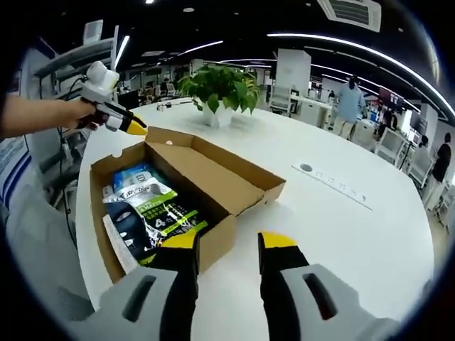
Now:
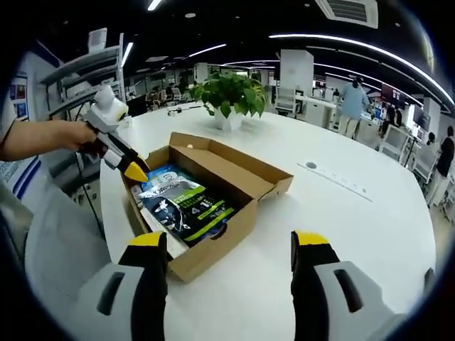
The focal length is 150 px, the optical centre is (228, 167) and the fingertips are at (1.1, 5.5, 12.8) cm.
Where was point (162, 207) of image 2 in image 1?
[124, 216]
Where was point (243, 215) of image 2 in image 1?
[218, 232]
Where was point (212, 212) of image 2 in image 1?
[179, 226]
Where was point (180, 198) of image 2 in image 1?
[145, 206]
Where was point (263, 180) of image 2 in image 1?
[250, 184]
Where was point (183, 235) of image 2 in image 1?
[139, 255]
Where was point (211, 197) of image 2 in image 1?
[181, 207]
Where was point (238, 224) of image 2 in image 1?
[210, 243]
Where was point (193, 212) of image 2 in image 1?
[157, 225]
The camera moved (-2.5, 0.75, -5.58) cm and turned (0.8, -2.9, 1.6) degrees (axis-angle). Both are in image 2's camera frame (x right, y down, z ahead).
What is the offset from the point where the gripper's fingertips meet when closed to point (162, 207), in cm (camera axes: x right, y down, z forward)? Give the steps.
Match in image 1: (124, 216)
Lens distortion: too large to triangulate
Depth ≈ 22.9 cm
Right of the camera ≈ -11.1 cm
Down from the camera ≈ 6.7 cm
Offset = (right, down, depth) − fingertips = (-11.1, 6.7, 22.9) − (1.1, 5.5, 12.8) = (-12.2, 1.2, 10.1) cm
Would the fingertips close on that exact spot? no
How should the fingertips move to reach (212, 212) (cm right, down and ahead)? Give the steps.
Match in image 1: (179, 226)
Lens distortion: too large to triangulate
Depth ≈ 23.2 cm
Right of the camera ≈ -2.6 cm
Down from the camera ≈ 7.1 cm
Offset = (right, down, depth) − fingertips = (-2.6, 7.1, 23.2) − (1.1, 5.5, 12.8) = (-3.7, 1.6, 10.4) cm
Would the fingertips close on that exact spot? no
